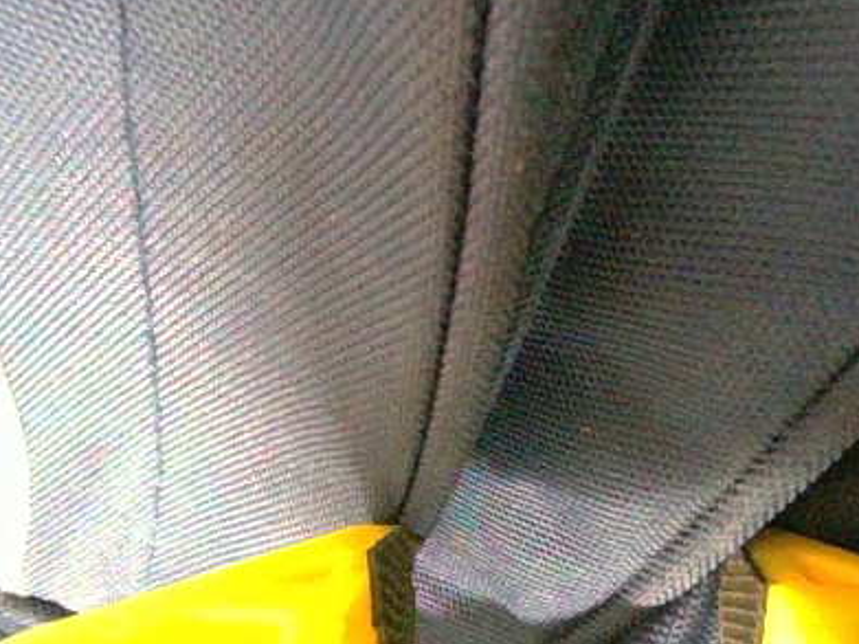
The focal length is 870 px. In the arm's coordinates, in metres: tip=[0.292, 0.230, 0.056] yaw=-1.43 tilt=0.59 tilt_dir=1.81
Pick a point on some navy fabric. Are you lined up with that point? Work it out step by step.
Navy fabric: at (583, 478)
Where the gripper would land: (568, 566)
Gap right in the image ≈ 0.003 m
Gap up in the image ≈ 0.016 m
Image right, in the arm's axes = (cos(yaw), sin(yaw)) = (cos(-1.43), sin(-1.43)) = (0.140, -0.990)
Image up, in the arm's axes = (-sin(yaw), cos(yaw)) = (0.990, 0.140)
Move = gap right * image right + gap up * image up = 0.003 * (0.140, -0.990) + 0.016 * (0.990, 0.140) = (0.016, -0.001) m
Goal = tip + move = (0.292, 0.230) + (0.016, -0.001) = (0.308, 0.229) m
Distance to move = sqrt(0.016^2 + (-0.001)^2) = 0.016 m
Lined up (within 0.02 m)? 0.016 < 0.02, so yes
